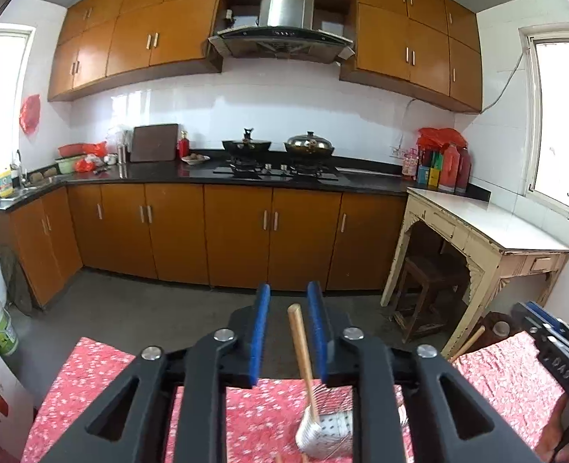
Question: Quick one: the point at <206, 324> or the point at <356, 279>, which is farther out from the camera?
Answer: The point at <356, 279>

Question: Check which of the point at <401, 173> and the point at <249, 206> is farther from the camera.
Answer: The point at <401, 173>

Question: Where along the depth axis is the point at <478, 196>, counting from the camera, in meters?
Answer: About 1.37 meters

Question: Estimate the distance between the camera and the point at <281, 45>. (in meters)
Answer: About 1.16 meters

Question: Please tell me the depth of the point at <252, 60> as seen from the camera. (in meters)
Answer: About 1.42 meters

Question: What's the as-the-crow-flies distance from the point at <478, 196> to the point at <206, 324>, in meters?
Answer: About 2.05 meters

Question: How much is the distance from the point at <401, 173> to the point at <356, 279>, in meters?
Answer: About 0.95 meters

